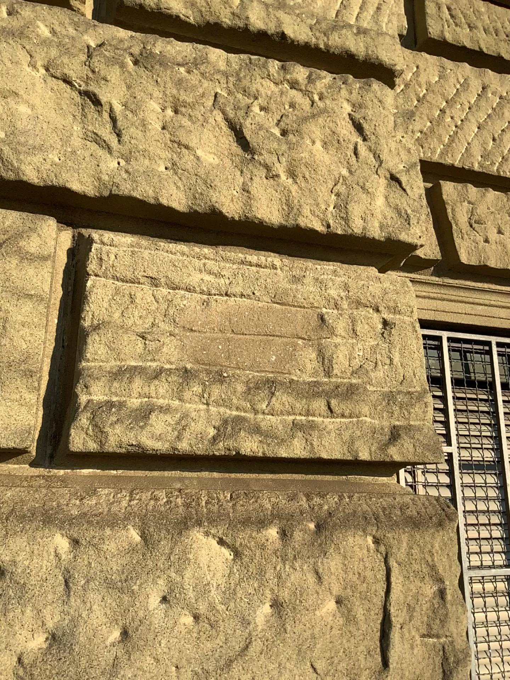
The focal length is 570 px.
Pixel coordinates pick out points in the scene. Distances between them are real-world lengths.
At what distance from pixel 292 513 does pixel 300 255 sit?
1.95 feet

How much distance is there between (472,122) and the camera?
2025 millimetres

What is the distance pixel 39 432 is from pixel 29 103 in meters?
0.66

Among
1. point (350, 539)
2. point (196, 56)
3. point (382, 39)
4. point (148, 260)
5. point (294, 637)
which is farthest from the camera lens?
point (382, 39)

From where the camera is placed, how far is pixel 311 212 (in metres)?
1.29

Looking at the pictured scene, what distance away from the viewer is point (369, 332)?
1271mm

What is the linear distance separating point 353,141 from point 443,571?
98 centimetres

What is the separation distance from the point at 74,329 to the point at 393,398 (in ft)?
2.24

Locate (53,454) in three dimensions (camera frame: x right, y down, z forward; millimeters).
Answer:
(-374, 226, 1053)

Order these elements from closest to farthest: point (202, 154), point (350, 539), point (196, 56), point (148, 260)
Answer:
point (350, 539) → point (148, 260) → point (202, 154) → point (196, 56)

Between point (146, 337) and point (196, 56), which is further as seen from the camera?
point (196, 56)

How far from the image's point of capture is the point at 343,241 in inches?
53.6

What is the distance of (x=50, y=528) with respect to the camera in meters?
0.93

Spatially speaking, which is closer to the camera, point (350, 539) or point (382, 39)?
point (350, 539)

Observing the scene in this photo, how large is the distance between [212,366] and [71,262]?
0.37m

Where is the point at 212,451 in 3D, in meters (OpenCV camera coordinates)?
(-0.08, 0.22, 1.06)

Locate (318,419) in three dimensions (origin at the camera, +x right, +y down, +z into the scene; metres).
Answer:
(0.13, 0.18, 1.14)

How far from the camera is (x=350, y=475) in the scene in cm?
125

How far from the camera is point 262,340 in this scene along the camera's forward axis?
1179 mm

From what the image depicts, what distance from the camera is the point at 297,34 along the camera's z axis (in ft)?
4.68

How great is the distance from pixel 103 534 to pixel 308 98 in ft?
3.49

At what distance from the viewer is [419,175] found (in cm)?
161

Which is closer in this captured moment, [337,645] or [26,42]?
[337,645]
